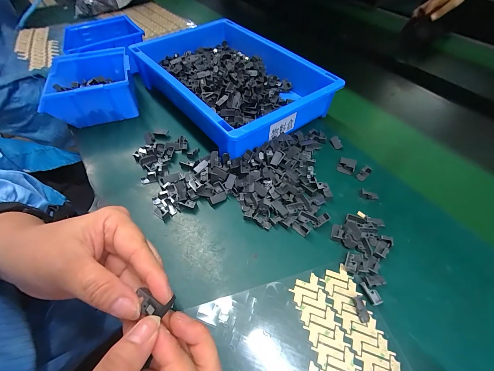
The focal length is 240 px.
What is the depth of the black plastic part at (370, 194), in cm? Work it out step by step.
Edges: (359, 191), (378, 199)
Actual size ≈ 2.6 cm
Size in pixels = √((378 − 359)² + (199 − 191)²) = 21 px
Distance = focal length × actual size / size in pixels = 240 × 2.6 / 21 = 29.7 cm
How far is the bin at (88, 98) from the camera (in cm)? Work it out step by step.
Edges: (38, 107), (138, 106)
Actual size ≈ 16.4 cm
Size in pixels = √((138 − 38)² + (107 − 106)²) = 100 px
Distance = focal length × actual size / size in pixels = 240 × 16.4 / 100 = 39.4 cm
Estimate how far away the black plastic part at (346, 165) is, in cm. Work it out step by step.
Edges: (338, 163), (355, 168)
Actual size ≈ 2.5 cm
Size in pixels = √((355 − 338)² + (168 − 163)²) = 18 px
Distance = focal length × actual size / size in pixels = 240 × 2.5 / 18 = 33.3 cm
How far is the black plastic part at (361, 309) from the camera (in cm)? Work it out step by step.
Edges: (356, 296), (366, 323)
Actual size ≈ 2.8 cm
Size in pixels = √((366 − 356)² + (323 − 296)²) = 29 px
Distance = focal length × actual size / size in pixels = 240 × 2.8 / 29 = 23.2 cm
